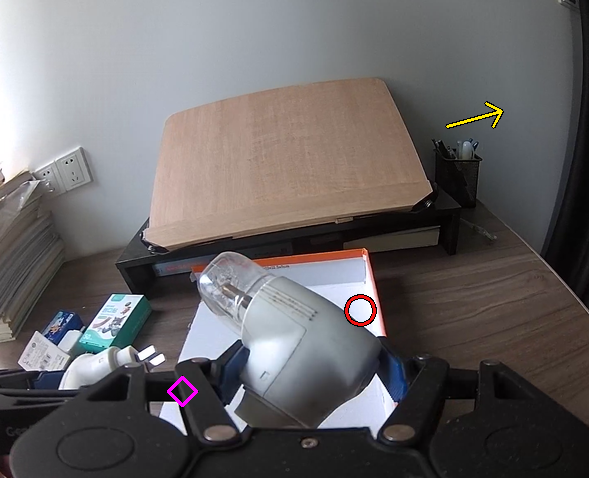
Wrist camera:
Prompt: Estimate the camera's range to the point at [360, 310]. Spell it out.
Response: three hundred forty-one millimetres

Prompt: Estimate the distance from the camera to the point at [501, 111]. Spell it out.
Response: four hundred ninety-four millimetres

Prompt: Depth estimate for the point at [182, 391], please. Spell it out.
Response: seventy millimetres

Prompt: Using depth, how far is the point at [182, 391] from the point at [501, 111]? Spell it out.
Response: six hundred ninety-nine millimetres

